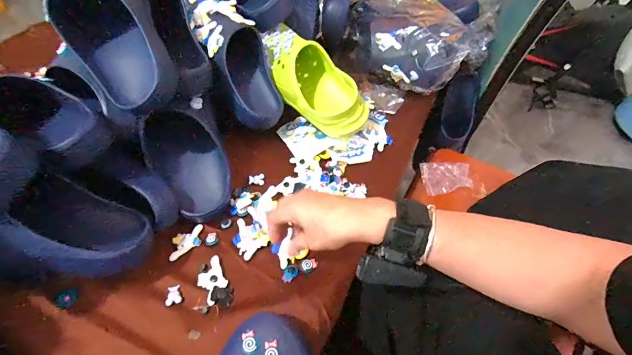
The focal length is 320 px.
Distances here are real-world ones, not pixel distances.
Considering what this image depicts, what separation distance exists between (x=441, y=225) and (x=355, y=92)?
314 mm

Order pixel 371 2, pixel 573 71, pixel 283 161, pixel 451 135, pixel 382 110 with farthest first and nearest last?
pixel 573 71 > pixel 451 135 > pixel 371 2 > pixel 382 110 > pixel 283 161

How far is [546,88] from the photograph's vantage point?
1593mm

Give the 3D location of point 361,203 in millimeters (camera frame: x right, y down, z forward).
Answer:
(50, 28, 353)

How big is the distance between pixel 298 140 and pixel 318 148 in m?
0.045

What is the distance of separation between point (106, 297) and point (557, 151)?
6.061ft

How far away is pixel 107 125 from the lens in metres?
0.452

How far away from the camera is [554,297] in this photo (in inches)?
10.83

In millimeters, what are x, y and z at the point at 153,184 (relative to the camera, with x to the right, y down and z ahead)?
(-240, 10, 477)

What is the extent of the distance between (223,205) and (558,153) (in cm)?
166.9

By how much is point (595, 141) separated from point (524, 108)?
0.330m

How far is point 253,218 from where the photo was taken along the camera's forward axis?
50.1 cm

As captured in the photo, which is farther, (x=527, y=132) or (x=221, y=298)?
(x=527, y=132)

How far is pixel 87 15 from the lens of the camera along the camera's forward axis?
0.414m

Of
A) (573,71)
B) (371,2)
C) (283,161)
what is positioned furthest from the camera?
(573,71)

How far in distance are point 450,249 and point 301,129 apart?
1.237 ft

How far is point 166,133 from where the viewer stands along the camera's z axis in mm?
488

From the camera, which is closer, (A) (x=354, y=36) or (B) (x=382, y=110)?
(B) (x=382, y=110)

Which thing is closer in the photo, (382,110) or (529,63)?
(382,110)

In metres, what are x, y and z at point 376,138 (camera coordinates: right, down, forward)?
(0.111, -0.072, 0.592)

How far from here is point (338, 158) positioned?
56.8 cm

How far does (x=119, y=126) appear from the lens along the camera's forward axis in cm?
45.9

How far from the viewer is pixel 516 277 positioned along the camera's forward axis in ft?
0.950
